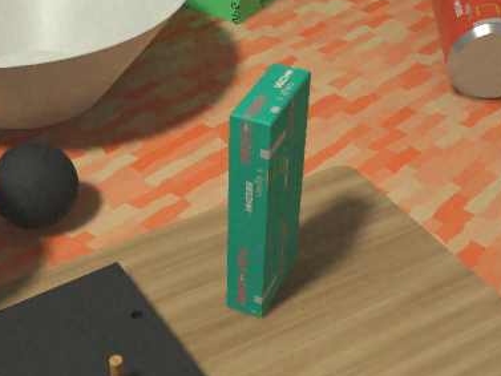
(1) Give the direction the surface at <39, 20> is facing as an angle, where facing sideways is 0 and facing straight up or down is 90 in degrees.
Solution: roughly 39 degrees
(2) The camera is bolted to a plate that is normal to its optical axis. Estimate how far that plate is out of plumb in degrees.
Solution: roughly 38 degrees
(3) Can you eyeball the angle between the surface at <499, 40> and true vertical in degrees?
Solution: roughly 0 degrees
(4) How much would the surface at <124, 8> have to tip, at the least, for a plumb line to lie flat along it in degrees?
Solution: roughly 38 degrees
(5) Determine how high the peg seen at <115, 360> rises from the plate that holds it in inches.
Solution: roughly 0.6 inches
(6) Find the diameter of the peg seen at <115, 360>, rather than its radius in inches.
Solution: roughly 0.2 inches
